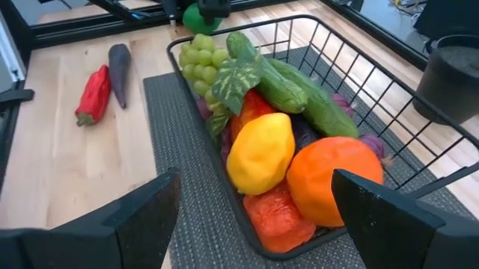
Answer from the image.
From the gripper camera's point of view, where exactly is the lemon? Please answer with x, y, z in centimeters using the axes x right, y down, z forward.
1.9, 1.4, 20.1
